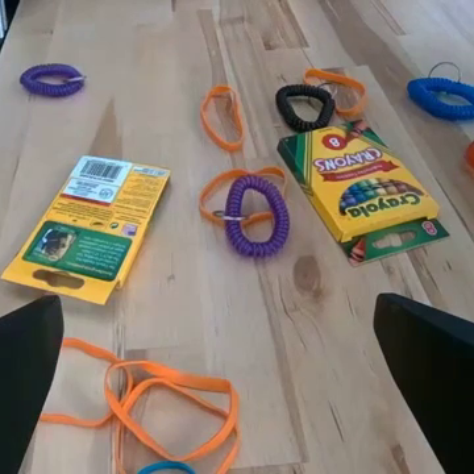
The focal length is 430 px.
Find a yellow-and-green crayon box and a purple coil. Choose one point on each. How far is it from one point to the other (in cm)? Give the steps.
Yellow-and-green crayon box: at (78, 252), depth ~ 26.6 cm
Purple coil: at (250, 249), depth ~ 26.5 cm
Difference in the image plane ~ 10.8 cm
Depth difference = 26.6 - 26.5 = 0.1 cm
Straight-line distance = sqrt(difference in the image plane**2 + depth difference**2) = sqrt(10.8**2 + 0.1**2) = 10.8 cm
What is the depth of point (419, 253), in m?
0.265
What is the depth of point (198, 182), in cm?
31.3
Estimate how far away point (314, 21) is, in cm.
44.7
